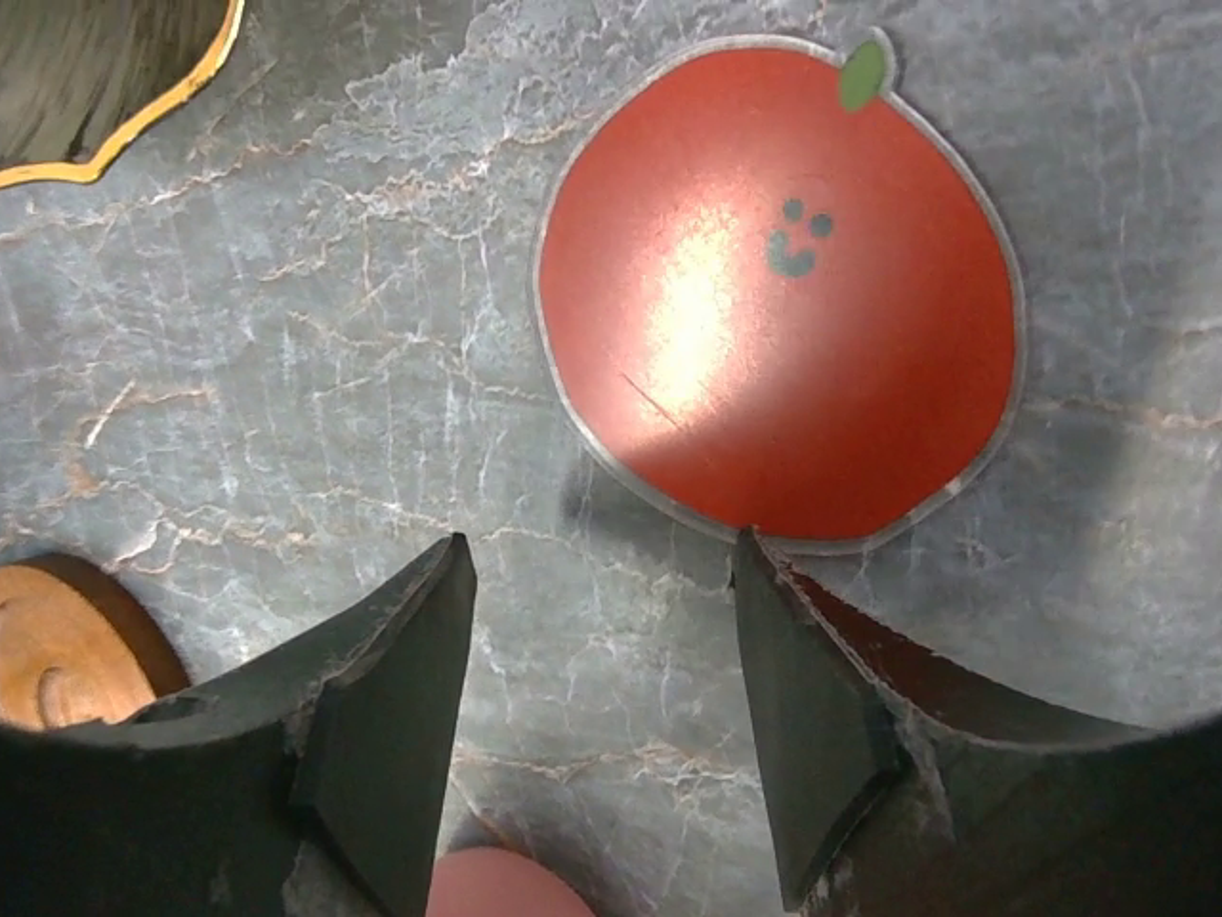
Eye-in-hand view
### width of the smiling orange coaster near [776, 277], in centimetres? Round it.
8 cm.

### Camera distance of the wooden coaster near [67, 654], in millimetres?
252 mm.

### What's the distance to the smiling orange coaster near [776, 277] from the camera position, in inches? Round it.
5 in.

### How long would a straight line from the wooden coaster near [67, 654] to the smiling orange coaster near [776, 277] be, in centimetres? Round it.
24 cm.

